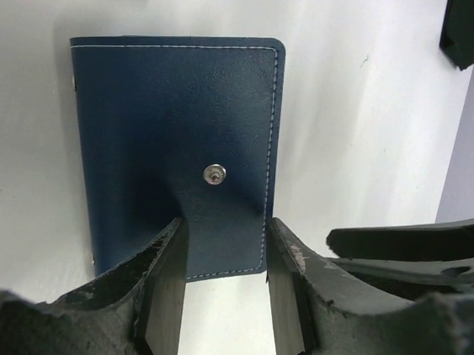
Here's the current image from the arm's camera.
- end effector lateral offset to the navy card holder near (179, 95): 0.6 in left
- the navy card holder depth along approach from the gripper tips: 1.0 in
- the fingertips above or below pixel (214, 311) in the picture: above
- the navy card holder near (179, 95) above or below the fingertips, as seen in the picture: above
